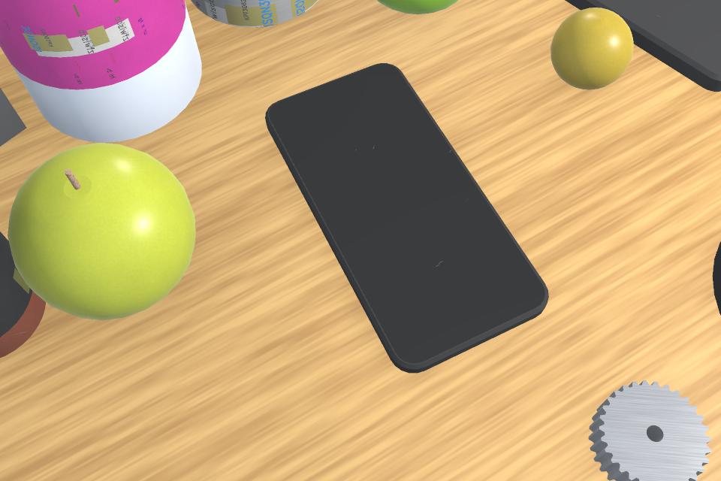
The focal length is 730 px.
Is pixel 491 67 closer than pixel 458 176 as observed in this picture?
No

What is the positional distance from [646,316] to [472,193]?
0.306 ft

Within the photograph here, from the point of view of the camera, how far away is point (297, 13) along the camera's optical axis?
399 mm

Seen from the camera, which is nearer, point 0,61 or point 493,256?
point 493,256

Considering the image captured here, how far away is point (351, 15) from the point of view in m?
0.41

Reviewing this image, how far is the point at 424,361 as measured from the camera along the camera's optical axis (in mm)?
302

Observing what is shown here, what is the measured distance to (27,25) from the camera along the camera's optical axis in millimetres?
299

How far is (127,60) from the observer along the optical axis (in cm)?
32.7

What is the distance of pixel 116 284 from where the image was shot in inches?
10.90

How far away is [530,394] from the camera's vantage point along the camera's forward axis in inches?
11.93

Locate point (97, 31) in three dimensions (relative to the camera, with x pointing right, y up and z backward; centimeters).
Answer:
(-11.0, 8.7, -30.7)

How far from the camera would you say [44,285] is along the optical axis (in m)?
0.28

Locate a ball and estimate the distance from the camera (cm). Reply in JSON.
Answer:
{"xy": [592, 48], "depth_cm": 35.0}

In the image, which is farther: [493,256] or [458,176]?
[458,176]

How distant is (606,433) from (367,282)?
4.47 inches

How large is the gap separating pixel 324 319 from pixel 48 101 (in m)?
0.17

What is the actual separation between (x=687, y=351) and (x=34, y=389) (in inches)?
10.85

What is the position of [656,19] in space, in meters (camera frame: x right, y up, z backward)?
(0.157, 0.117, -0.389)
